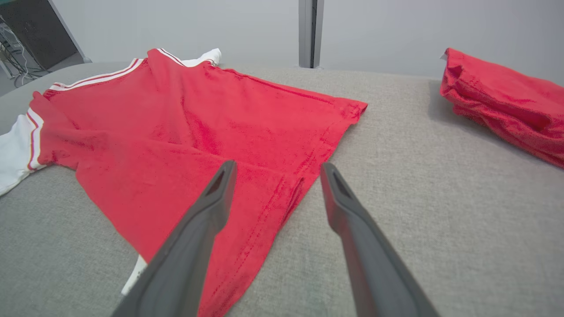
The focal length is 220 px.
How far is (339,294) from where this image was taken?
129mm

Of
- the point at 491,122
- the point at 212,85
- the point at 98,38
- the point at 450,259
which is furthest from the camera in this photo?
the point at 98,38

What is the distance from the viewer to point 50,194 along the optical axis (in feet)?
0.648

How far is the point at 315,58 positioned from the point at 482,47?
0.409m

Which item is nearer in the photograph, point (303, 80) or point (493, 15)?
point (303, 80)

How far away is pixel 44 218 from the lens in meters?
0.182

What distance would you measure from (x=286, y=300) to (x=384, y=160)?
143 millimetres

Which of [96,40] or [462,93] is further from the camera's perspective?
[96,40]

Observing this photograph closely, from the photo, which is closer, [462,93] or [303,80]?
[462,93]

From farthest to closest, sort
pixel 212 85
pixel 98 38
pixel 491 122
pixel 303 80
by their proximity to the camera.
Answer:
pixel 98 38
pixel 303 80
pixel 212 85
pixel 491 122

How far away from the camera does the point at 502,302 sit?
11.8 centimetres

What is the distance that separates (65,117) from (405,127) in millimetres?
411

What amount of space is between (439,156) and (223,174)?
0.203 m

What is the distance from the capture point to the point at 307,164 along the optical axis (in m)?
0.192

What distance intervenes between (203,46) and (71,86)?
45.4cm

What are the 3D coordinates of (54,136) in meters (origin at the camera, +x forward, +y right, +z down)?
(0.231, -0.253, -0.021)

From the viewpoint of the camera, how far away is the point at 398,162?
19.6 cm

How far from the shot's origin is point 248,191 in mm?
174

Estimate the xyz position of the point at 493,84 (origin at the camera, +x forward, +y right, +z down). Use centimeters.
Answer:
(21.2, 22.1, -7.3)

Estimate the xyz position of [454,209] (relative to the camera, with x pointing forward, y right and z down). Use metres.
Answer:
(0.161, 0.135, 0.042)

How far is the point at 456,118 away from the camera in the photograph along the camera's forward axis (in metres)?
0.240

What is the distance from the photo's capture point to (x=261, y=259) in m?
0.144

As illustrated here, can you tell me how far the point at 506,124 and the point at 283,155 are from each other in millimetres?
214
